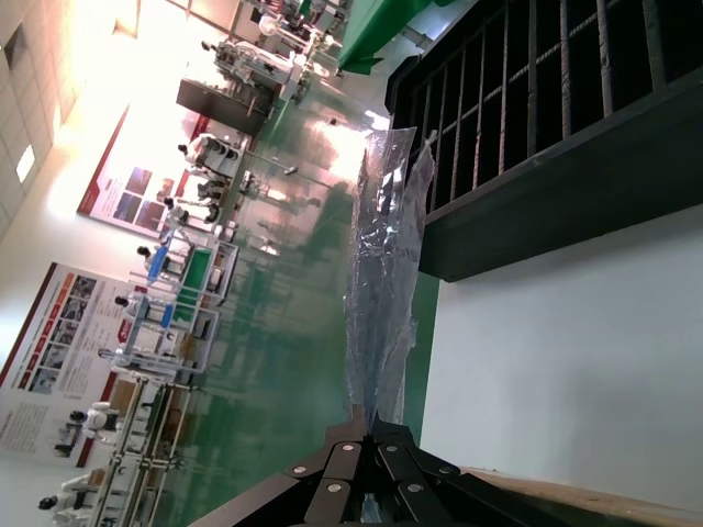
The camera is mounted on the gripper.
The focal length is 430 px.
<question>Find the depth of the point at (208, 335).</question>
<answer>It's 6.429 metres away.</answer>
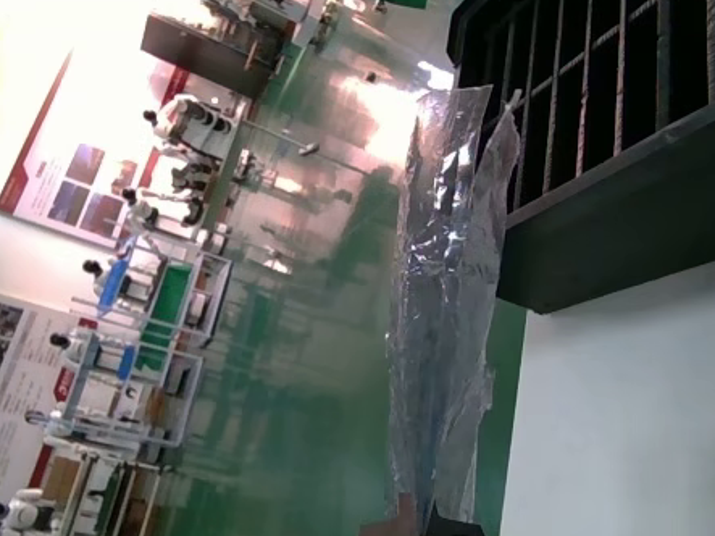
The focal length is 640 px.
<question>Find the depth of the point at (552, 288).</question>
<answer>It's 0.586 metres away.</answer>
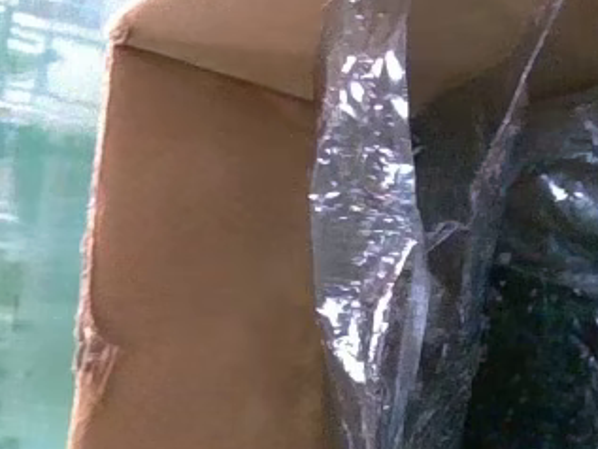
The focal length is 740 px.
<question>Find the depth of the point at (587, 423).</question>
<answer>It's 0.233 metres away.</answer>
